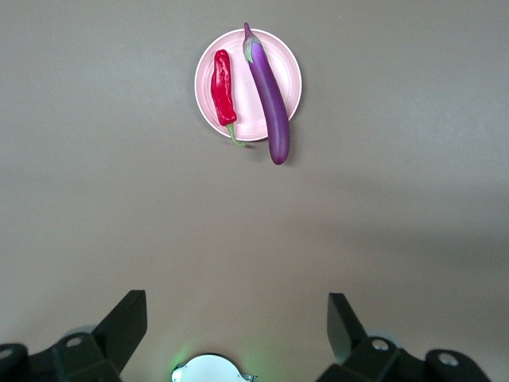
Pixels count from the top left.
[request] How far sideways, vertically and forward or back is the purple eggplant at 273,103 from the tool tip, in inches? Positive means right and down and forward.
[reply] (+1, -7, +15)
